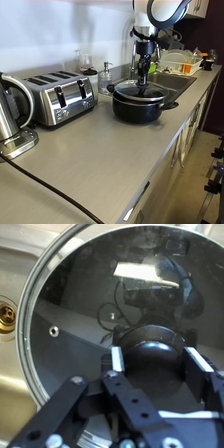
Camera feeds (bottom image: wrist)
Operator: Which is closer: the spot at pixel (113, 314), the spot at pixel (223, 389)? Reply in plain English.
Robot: Looking at the spot at pixel (113, 314) and the spot at pixel (223, 389), the camera sits closer to the spot at pixel (223, 389).
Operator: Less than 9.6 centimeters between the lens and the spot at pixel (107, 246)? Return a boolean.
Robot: false
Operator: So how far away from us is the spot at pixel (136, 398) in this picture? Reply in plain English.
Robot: The z-distance from the camera to the spot at pixel (136, 398) is 9.9 centimeters.
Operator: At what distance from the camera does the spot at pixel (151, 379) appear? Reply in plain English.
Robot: Seen from the camera, the spot at pixel (151, 379) lies at a depth of 16.2 centimeters.
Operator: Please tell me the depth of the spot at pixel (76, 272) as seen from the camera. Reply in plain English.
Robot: Relative to the camera, the spot at pixel (76, 272) sits at a depth of 20.5 centimeters.
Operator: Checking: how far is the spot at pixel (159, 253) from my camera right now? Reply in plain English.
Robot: The spot at pixel (159, 253) has a depth from the camera of 19.6 centimeters.
